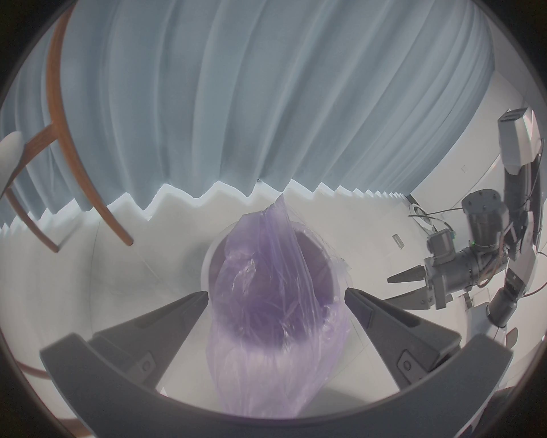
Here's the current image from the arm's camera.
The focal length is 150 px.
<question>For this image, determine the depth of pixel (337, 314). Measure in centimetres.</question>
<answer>Pixel (337, 314) sits about 20.0 cm away.</answer>
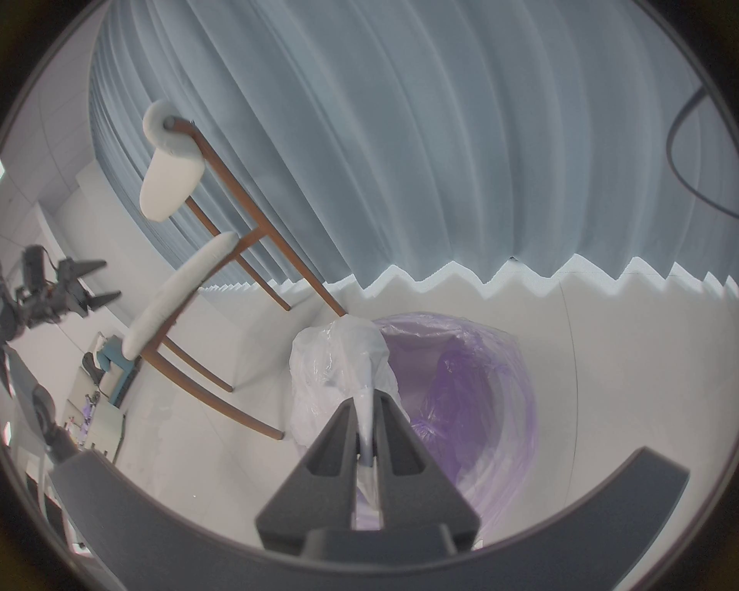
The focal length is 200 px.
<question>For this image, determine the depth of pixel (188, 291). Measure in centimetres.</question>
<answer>Pixel (188, 291) sits about 27.7 cm away.</answer>
